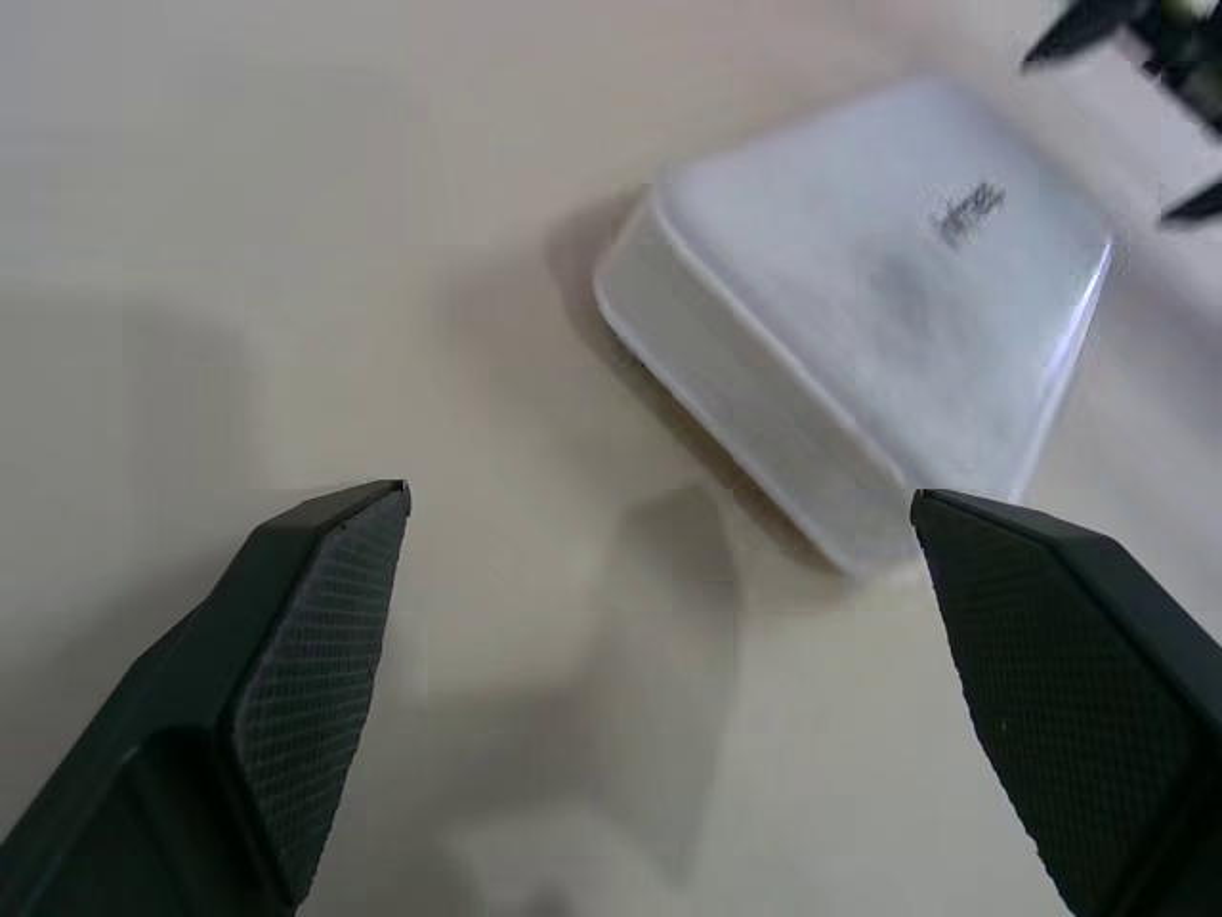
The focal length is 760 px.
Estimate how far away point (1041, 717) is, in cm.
7.4
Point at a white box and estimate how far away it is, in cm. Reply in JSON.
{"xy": [860, 287], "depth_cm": 13.1}
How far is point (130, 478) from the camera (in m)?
0.094
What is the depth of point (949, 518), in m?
0.093
